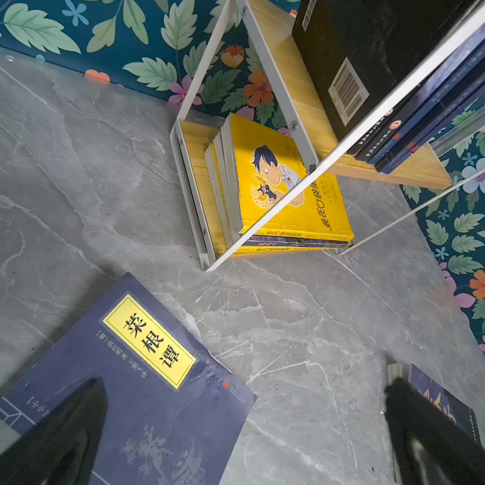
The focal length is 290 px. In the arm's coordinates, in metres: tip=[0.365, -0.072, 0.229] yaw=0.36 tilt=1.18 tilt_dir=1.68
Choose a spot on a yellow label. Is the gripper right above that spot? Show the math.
Yellow label: pixel (129, 320)
Where the gripper would land: (110, 440)
Gap right in the image ≈ -0.012 m (as if seen from straight overhead; perspective puts the point's pixel right of the landing spot)
Gap up in the image ≈ 0.086 m
Image right, in the arm's axes = (cos(yaw), sin(yaw)) = (cos(0.36), sin(0.36)) = (0.936, 0.352)
Image up, in the arm's axes = (-sin(yaw), cos(yaw)) = (-0.352, 0.936)
Move = gap right * image right + gap up * image up = -0.012 * (0.936, 0.352) + 0.086 * (-0.352, 0.936) = (-0.042, 0.076) m
Target = tip + move = (0.365, -0.072) + (-0.042, 0.076) = (0.323, 0.004) m
Length of the move = sqrt((-0.042)^2 + 0.076^2) = 0.087 m
Lined up (within 0.02 m)? 0.087 >= 0.02, so no
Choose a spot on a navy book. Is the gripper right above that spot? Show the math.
Navy book: pixel (180, 403)
Where the gripper would land: (110, 440)
Gap right in the image ≈ 0.053 m
Gap up in the image ≈ 0.026 m
Image right, in the arm's axes = (cos(yaw), sin(yaw)) = (cos(0.36), sin(0.36)) = (0.936, 0.352)
Image up, in the arm's axes = (-sin(yaw), cos(yaw)) = (-0.352, 0.936)
Move = gap right * image right + gap up * image up = 0.053 * (0.936, 0.352) + 0.026 * (-0.352, 0.936) = (0.040, 0.043) m
Target = tip + move = (0.365, -0.072) + (0.040, 0.043) = (0.405, -0.029) m
Length of the move = sqrt(0.040^2 + 0.043^2) = 0.059 m
Lined up (within 0.02 m)? 0.059 >= 0.02, so no
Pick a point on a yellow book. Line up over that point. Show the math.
Yellow book: pixel (260, 152)
Where the gripper would land: (110, 440)
Gap right in the image ≈ 0.088 m
Gap up in the image ≈ 0.288 m
Image right, in the arm's axes = (cos(yaw), sin(yaw)) = (cos(0.36), sin(0.36)) = (0.936, 0.352)
Image up, in the arm's axes = (-sin(yaw), cos(yaw)) = (-0.352, 0.936)
Move = gap right * image right + gap up * image up = 0.088 * (0.936, 0.352) + 0.288 * (-0.352, 0.936) = (-0.019, 0.301) m
Target = tip + move = (0.365, -0.072) + (-0.019, 0.301) = (0.346, 0.229) m
Length of the move = sqrt((-0.019)^2 + 0.301^2) = 0.302 m
Lined up before the move (within 0.02 m)? 0.302 >= 0.02, so no
